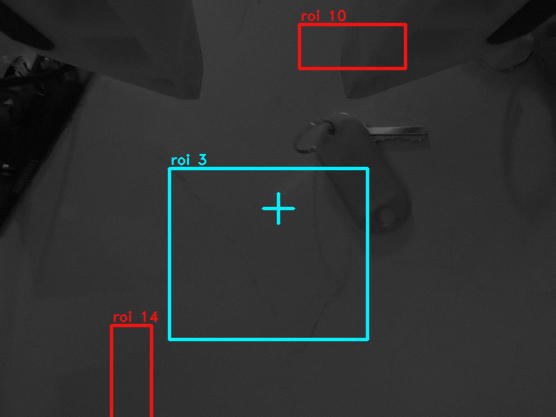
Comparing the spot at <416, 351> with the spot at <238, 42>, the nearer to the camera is the spot at <416, 351>.
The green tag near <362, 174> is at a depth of 12.9 centimeters.
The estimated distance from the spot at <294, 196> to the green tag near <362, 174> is 3.2 centimeters.
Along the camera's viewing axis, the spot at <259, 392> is 15.1 centimeters out.
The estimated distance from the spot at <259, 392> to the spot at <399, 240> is 9.1 centimeters.
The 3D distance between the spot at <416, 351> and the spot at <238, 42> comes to 15.9 centimeters.
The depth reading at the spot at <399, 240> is 12.2 centimeters.
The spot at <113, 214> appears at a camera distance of 22.2 centimeters.
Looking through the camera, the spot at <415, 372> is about 11.6 centimeters away.
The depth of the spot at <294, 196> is 14.7 centimeters.
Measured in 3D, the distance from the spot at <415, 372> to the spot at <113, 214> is 19.5 centimeters.
